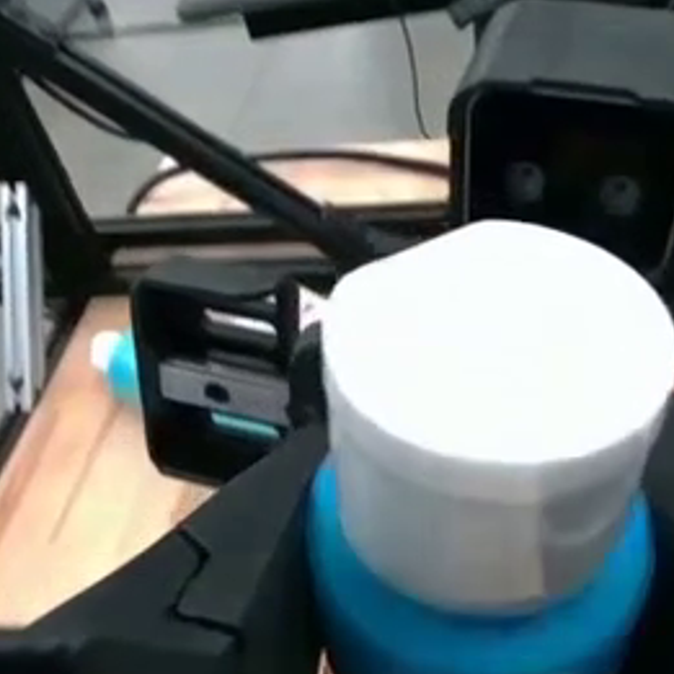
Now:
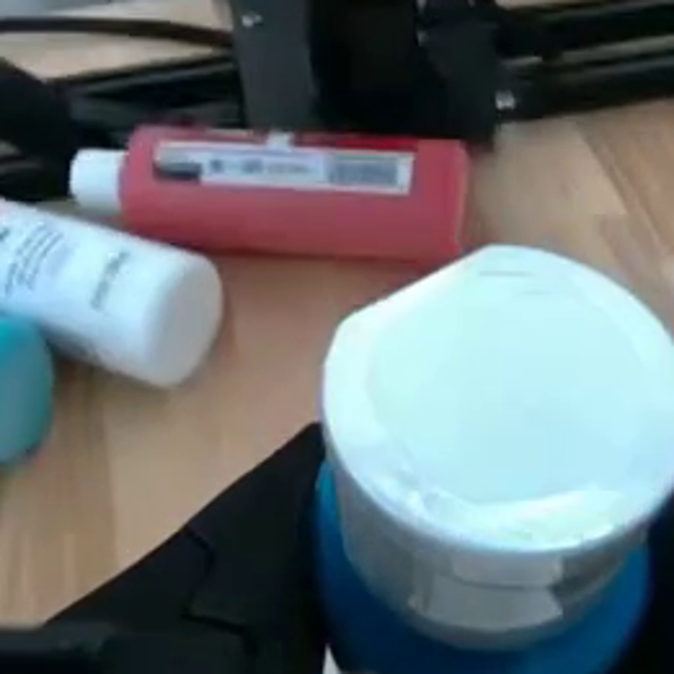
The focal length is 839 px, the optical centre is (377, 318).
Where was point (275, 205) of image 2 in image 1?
hidden
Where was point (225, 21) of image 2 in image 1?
hidden
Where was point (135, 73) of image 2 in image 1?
[412, 208]
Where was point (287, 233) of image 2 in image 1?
hidden
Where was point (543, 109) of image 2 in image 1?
out of view
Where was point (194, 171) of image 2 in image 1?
hidden
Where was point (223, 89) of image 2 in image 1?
hidden
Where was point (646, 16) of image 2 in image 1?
out of view
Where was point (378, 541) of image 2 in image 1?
moved
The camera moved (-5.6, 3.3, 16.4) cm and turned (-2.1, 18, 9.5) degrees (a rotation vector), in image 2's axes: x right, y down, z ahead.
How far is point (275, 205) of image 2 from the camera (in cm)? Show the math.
Match in image 1: hidden, so can't triangulate
Depth by eye ≈ 32.8 cm
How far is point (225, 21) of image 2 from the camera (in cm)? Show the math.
Match in image 1: hidden, so can't triangulate
Depth by eye ≈ 47.9 cm
